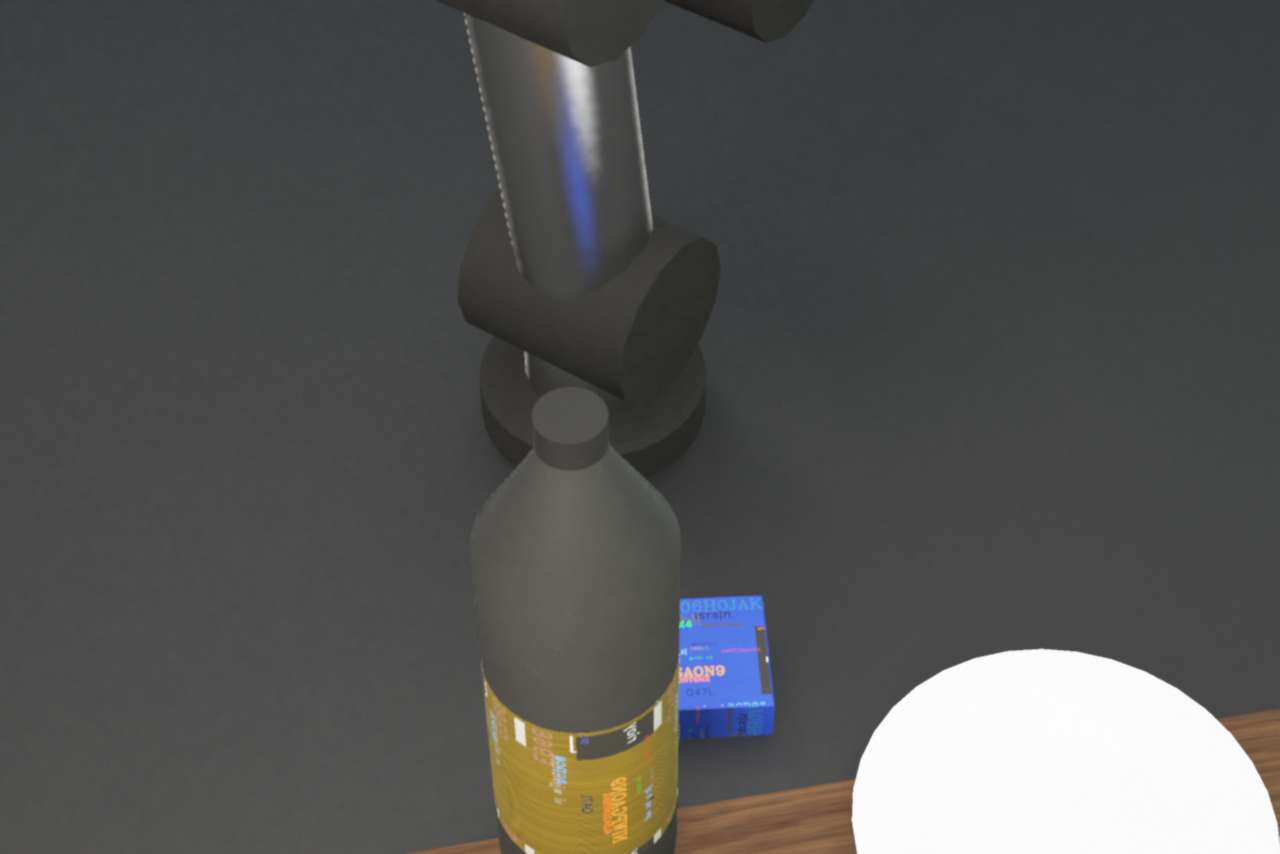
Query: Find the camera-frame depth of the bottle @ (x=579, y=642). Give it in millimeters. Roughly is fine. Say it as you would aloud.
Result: nine hundred eight millimetres
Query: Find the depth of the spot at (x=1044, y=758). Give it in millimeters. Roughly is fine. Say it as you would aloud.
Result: one thousand one hundred twenty-five millimetres
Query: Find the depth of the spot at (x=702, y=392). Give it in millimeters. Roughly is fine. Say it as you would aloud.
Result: one thousand two hundred fifty-seven millimetres
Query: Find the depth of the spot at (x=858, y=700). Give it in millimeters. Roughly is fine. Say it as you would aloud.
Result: one thousand one hundred fifty-five millimetres
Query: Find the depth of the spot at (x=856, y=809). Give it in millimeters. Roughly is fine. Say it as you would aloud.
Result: one thousand ninety-three millimetres
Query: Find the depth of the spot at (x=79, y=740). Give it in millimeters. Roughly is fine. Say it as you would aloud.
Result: one thousand one hundred forty-one millimetres
